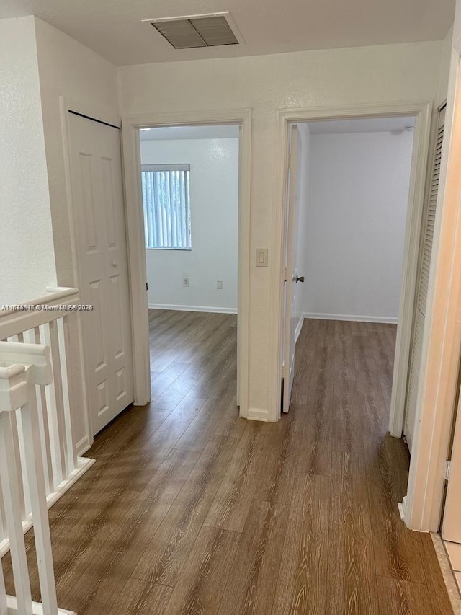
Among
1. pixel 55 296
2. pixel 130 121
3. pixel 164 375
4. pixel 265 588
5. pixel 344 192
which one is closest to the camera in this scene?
pixel 265 588

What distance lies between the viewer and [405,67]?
7.82 feet

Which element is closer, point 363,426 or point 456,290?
point 456,290

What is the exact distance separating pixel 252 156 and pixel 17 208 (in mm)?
1414

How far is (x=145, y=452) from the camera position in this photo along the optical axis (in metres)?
2.64

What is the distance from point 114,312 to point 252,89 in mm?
1693

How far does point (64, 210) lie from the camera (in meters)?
2.29

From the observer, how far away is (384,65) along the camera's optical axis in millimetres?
2404

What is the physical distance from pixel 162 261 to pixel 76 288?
4.08 meters

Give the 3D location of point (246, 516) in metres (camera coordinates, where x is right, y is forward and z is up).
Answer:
(0.08, 2.09, -1.03)

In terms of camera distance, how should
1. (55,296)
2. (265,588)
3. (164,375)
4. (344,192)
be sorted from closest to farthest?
1. (265,588)
2. (55,296)
3. (164,375)
4. (344,192)

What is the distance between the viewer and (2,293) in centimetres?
235

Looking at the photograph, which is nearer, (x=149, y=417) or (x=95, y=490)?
(x=95, y=490)

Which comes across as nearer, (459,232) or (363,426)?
(459,232)

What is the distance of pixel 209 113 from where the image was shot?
267cm

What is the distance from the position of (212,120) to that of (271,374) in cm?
173

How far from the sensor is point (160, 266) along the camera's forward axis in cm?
641

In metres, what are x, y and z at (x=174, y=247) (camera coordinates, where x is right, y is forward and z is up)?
(-0.83, 6.32, 0.89)

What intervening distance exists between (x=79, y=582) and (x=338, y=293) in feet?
16.0

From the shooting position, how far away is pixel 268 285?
2.84 metres

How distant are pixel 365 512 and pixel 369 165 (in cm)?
455

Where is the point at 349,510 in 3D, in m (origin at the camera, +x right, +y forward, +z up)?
(0.60, 2.14, -1.02)

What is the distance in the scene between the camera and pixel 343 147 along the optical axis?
5508mm
